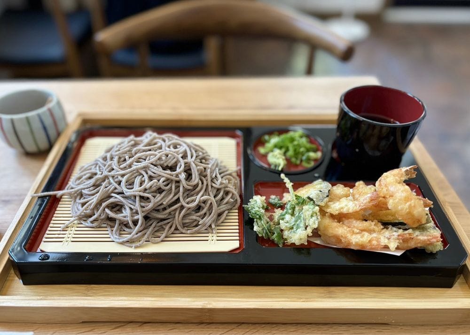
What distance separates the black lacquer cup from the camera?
~0.544 m

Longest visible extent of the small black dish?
~0.081 m

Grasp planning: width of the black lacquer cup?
~0.081 m

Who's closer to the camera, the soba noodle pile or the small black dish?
The soba noodle pile

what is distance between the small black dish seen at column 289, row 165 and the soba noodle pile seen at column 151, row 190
~0.158 m

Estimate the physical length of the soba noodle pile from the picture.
~0.186 m

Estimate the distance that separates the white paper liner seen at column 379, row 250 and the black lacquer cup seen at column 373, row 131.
~0.118 m

